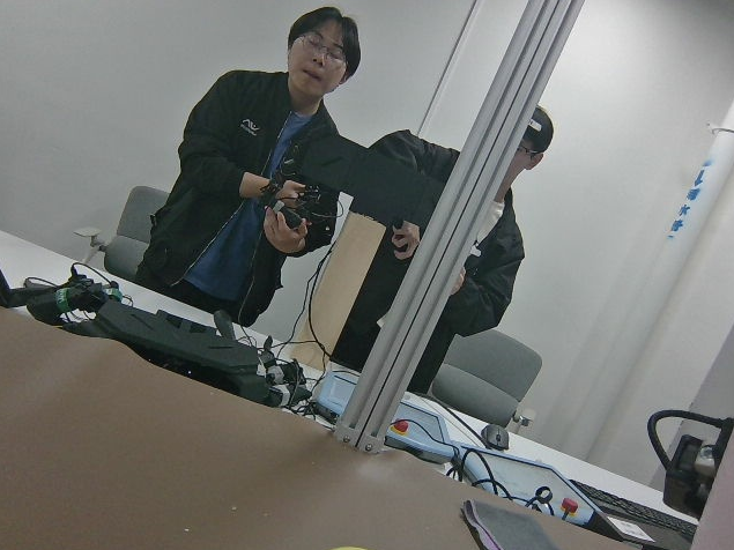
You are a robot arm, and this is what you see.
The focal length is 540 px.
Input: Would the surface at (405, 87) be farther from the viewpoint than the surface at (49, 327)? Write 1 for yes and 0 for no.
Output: 1
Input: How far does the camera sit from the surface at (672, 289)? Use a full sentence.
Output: Measured from the camera, the surface at (672, 289) is 2.44 metres away.
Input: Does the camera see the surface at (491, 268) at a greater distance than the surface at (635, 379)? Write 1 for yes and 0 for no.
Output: 0
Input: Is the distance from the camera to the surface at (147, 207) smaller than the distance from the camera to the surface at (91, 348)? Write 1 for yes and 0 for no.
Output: 0
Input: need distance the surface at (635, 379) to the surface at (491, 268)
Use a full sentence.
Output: The surface at (491, 268) lies at a distance from the surface at (635, 379) of about 1.31 metres.
